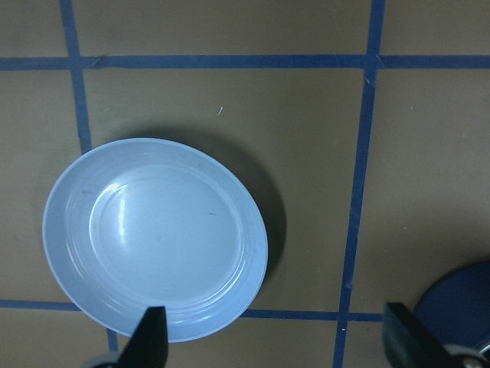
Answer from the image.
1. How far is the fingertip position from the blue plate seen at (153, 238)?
20.1 cm
